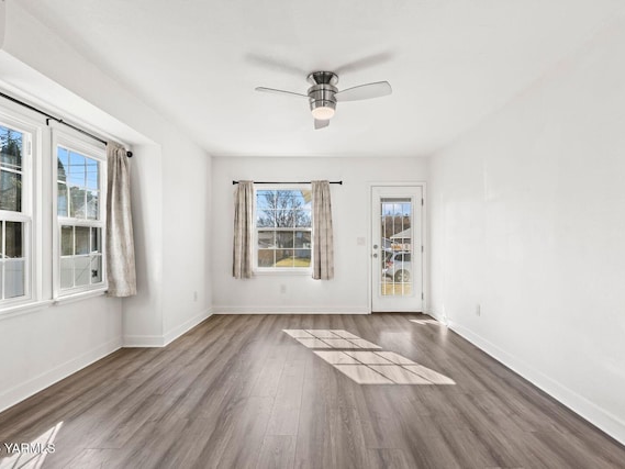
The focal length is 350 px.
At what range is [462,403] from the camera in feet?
8.32

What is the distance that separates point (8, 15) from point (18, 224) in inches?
57.0

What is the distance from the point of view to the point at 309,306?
5.61 m

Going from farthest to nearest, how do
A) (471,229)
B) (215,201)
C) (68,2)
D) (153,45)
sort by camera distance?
(215,201)
(471,229)
(153,45)
(68,2)

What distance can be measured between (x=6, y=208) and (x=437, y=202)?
16.4 ft

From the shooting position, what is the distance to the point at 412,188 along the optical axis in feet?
18.5

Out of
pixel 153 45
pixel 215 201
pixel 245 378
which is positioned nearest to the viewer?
pixel 153 45

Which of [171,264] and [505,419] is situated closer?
[505,419]

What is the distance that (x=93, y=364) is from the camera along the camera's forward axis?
3.33 meters

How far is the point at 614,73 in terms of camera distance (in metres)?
2.16

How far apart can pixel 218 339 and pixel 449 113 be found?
12.0ft

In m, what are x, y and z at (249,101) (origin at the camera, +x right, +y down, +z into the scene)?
(-0.61, -1.28, 3.35)

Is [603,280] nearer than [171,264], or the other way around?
[603,280]

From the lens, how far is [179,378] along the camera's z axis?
2996 mm

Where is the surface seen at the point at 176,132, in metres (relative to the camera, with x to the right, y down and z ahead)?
(-1.66, -1.24, 4.22)

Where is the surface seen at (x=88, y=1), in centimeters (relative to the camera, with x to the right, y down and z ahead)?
(-128, -133, 198)

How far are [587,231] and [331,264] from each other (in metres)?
3.55

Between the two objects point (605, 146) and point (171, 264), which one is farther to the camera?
point (171, 264)

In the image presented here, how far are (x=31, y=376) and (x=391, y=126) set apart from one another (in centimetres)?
417

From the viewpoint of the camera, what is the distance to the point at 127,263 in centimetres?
364

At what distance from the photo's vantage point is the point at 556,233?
2667 millimetres

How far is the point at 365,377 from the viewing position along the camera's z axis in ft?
9.85

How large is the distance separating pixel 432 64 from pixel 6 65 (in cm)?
287
